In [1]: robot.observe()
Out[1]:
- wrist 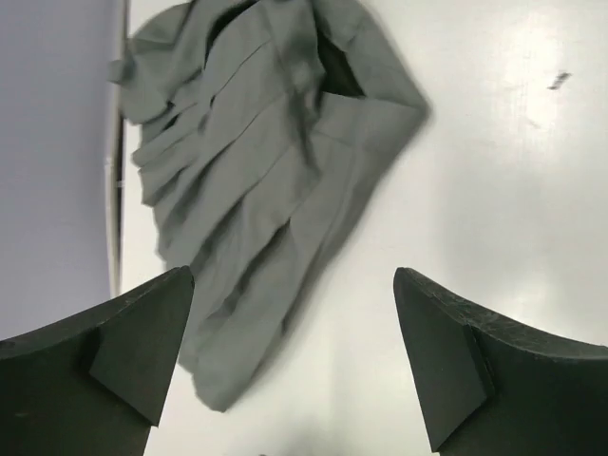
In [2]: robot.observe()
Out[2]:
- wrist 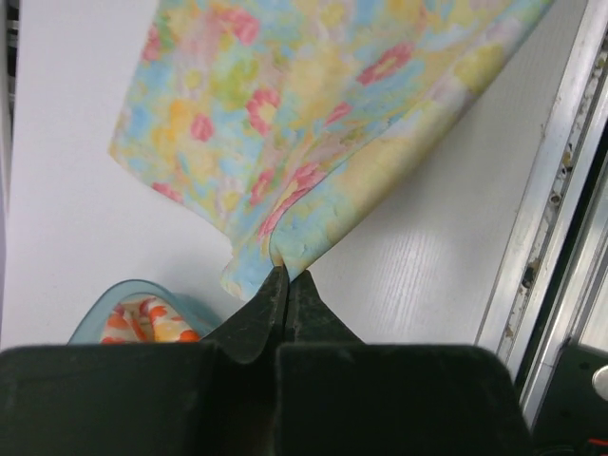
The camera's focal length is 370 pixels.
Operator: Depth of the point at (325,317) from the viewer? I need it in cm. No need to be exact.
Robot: 9
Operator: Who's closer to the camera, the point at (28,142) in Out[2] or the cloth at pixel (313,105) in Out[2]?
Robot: cloth at pixel (313,105) in Out[2]
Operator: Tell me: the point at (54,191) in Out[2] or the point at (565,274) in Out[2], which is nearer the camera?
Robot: point at (565,274) in Out[2]
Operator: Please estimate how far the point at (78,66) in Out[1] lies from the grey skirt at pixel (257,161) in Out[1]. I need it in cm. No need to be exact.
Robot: 48
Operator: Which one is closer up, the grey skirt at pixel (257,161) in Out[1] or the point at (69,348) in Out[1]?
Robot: point at (69,348) in Out[1]
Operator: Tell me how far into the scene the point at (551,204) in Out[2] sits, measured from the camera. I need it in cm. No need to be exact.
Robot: 27
